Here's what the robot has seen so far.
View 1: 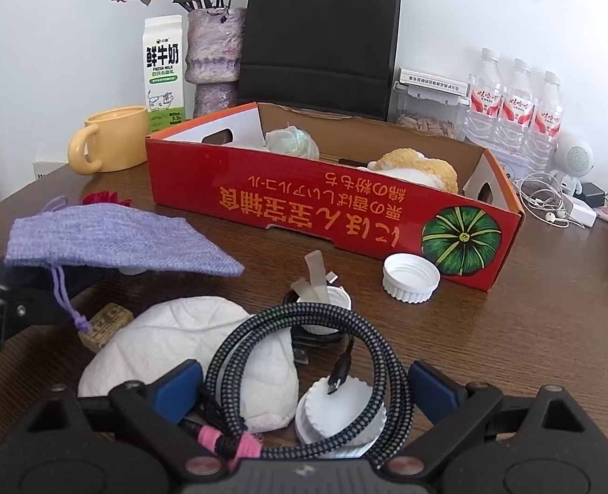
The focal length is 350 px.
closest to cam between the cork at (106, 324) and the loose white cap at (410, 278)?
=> cork
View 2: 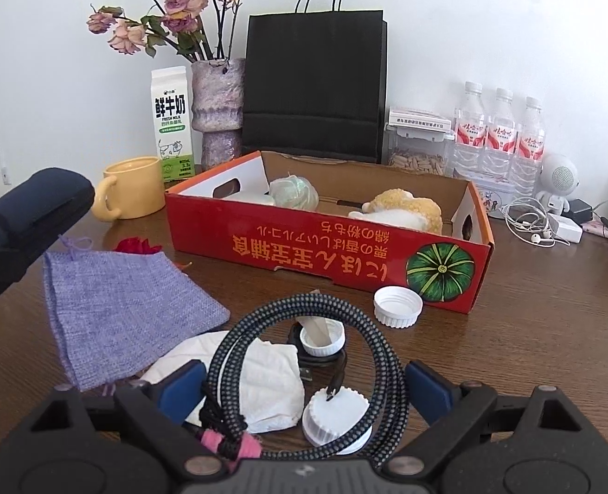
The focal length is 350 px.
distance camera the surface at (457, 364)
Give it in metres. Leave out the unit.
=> 0.232
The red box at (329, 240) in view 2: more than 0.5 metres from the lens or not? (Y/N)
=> N.
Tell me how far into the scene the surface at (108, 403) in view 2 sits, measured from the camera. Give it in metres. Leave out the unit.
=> 0.075
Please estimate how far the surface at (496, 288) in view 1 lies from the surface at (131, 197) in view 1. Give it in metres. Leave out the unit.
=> 0.374
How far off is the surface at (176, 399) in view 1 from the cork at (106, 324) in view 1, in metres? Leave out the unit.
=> 0.101
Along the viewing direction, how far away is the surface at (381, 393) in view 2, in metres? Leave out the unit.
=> 0.121
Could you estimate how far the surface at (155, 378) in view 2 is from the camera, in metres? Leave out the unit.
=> 0.196
